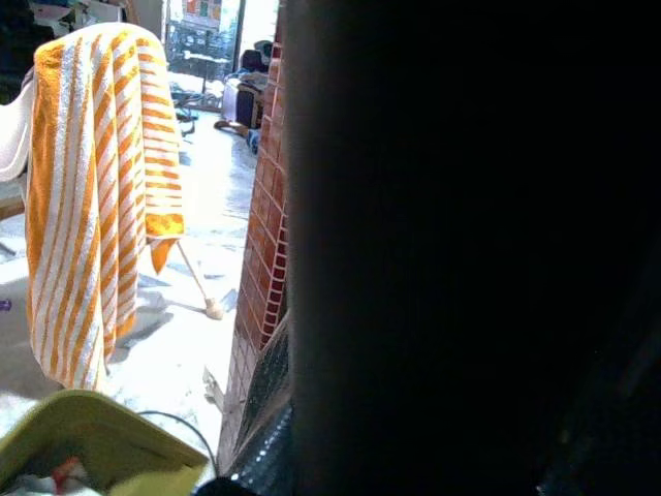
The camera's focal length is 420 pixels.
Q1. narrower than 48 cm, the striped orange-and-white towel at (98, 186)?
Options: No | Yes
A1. Yes

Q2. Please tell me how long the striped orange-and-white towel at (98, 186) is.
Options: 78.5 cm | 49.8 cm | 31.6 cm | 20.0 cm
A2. 78.5 cm

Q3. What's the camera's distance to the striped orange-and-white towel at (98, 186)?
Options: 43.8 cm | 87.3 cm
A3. 87.3 cm

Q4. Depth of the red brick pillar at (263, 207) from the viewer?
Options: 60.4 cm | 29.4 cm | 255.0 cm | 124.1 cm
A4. 60.4 cm

